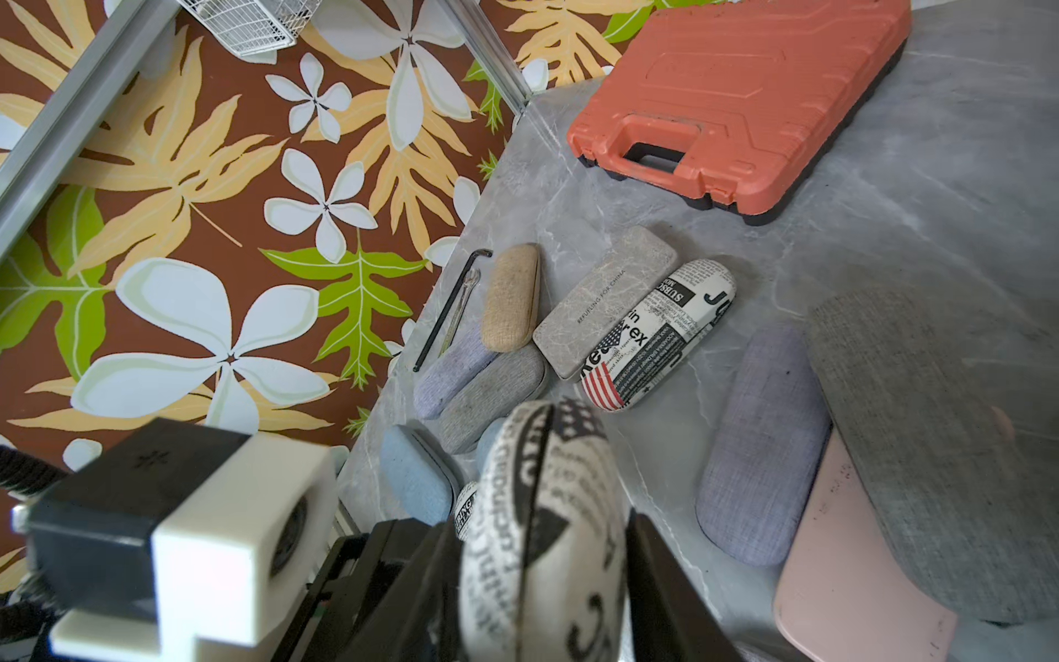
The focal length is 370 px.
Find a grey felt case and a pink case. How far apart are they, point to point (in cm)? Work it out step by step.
Grey felt case: pixel (637, 260), depth ≈ 36.6 cm
Pink case: pixel (851, 610), depth ≈ 20.5 cm
Difference across the image ≈ 22.0 cm
Depth difference = 36.6 - 20.5 = 16.1 cm
Total distance = √(difference across the image² + depth difference²) = √(22.0² + 16.1²) = 27.3 cm
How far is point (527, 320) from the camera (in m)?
0.412
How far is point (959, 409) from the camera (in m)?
0.186
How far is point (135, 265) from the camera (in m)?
0.413
